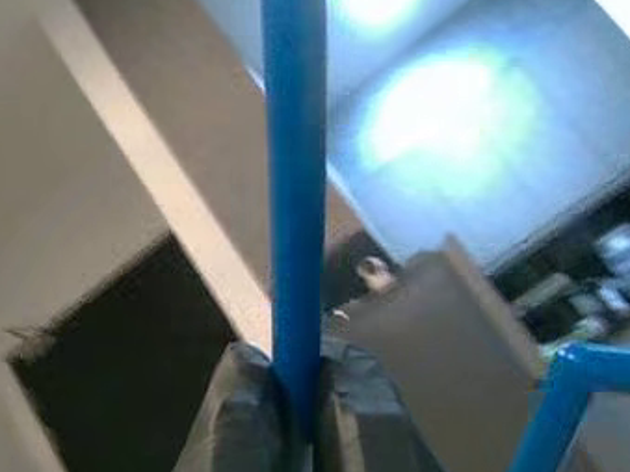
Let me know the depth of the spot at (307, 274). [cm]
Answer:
9.2
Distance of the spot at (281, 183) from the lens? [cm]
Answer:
8.8
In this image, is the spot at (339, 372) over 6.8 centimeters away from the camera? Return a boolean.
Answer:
True
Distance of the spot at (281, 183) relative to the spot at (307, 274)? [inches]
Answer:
0.5
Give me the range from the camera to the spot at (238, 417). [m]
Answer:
0.077
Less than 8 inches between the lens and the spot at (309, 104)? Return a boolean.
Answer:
True
